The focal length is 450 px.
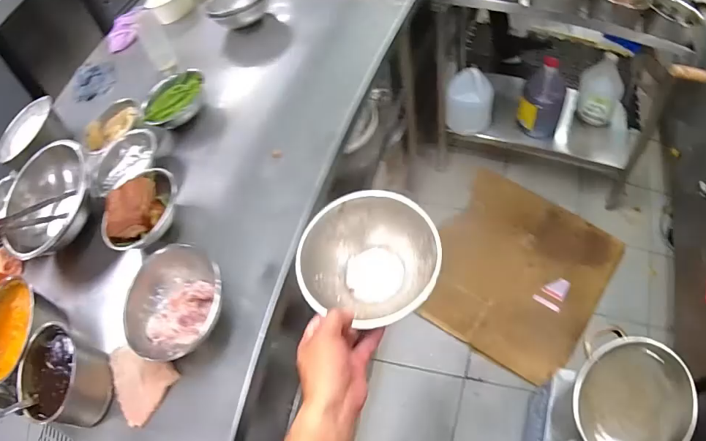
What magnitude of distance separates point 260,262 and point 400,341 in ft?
2.897

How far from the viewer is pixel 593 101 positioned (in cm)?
139.7

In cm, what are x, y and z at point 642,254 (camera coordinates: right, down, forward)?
(104.6, 8.6, 139.7)

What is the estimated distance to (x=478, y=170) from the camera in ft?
5.599

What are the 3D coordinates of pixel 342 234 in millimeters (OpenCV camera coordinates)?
(-14, 18, 601)

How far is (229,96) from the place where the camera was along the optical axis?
90.7 centimetres

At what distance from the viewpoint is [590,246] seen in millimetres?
1468

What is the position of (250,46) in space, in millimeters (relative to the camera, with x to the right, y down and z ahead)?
(-251, -413, 989)

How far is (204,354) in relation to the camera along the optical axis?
62.3 cm

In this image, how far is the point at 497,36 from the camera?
6.096 ft

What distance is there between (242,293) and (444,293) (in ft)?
3.187

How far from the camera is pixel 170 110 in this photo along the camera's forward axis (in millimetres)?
837

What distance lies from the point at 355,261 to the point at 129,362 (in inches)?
15.15

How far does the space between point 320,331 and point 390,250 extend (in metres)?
0.177

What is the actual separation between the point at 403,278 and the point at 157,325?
1.219 feet

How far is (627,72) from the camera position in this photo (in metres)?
1.342

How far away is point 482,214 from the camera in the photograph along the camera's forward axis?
1611 millimetres
